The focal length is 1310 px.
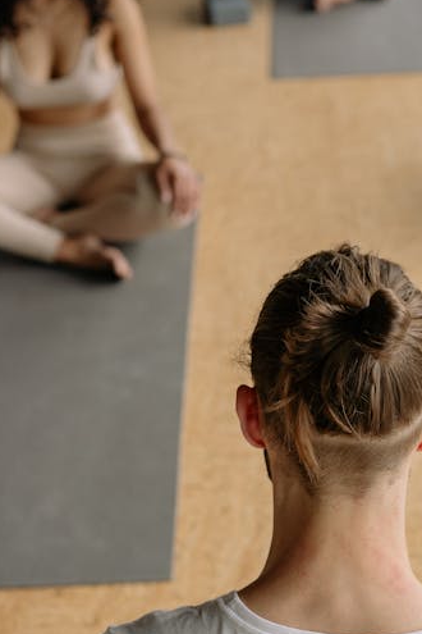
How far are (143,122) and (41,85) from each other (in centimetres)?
27

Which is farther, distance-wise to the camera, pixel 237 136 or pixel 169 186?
pixel 237 136

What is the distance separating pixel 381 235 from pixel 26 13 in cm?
103

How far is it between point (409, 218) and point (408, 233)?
0.29ft

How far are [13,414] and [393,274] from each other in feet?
6.19

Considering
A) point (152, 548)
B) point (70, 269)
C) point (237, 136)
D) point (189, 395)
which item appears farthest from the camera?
point (237, 136)

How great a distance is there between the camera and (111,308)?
3.14 meters

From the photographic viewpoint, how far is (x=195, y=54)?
4.68 m

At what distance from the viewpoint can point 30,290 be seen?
326 centimetres

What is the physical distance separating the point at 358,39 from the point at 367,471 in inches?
153

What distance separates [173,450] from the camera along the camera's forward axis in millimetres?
2618

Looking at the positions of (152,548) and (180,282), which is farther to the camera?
(180,282)

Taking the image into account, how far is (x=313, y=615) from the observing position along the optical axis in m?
0.97

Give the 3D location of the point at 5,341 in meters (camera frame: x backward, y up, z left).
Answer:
(-3.06, -0.06, 0.47)

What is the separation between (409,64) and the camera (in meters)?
4.39

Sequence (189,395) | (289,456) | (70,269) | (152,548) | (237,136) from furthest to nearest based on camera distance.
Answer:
1. (237,136)
2. (70,269)
3. (189,395)
4. (152,548)
5. (289,456)

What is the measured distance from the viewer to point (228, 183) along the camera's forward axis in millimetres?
3714

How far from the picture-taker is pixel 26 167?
3.36 meters

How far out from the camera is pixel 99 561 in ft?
7.65

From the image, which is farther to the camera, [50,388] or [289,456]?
[50,388]

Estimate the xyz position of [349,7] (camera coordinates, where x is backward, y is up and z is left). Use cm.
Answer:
(-500, 116, -52)

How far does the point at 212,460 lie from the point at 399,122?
1752 mm

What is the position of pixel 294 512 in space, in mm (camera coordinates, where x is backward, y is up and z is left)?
(-994, -150, -64)
